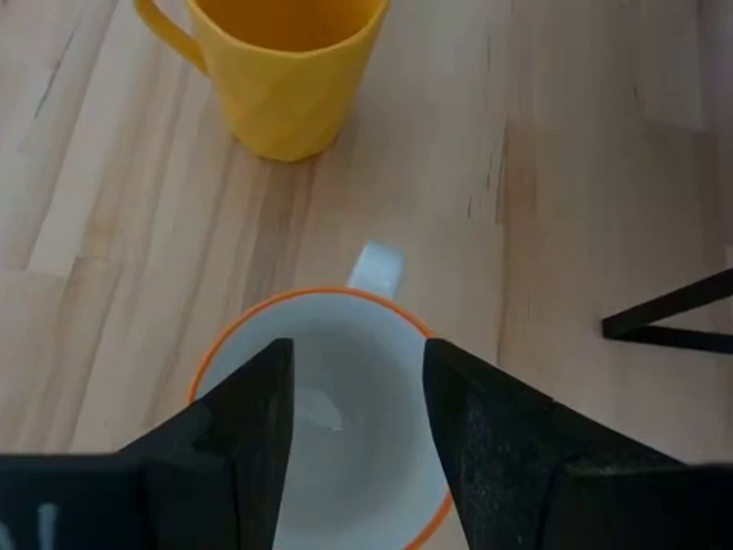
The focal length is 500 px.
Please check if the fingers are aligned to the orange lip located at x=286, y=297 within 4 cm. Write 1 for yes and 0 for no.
1
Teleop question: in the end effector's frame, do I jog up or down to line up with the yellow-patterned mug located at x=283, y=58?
The gripper should go up.
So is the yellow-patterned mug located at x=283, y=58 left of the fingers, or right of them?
Left, as far as I can tell.
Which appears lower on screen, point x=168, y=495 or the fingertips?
Point x=168, y=495 is lower in the frame.
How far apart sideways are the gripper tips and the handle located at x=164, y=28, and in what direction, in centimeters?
Maybe 8.7 cm left.
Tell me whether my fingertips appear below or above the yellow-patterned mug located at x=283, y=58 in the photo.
In the photo, the fingertips are below the yellow-patterned mug located at x=283, y=58.
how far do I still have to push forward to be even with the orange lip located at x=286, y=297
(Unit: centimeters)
Around 5.0 cm forward.
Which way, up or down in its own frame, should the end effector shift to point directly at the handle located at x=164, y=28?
Shift up.
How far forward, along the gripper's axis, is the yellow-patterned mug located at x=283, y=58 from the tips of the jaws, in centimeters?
11.9 cm or so.
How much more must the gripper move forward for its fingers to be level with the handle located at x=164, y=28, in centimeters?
Estimated 16.5 cm.
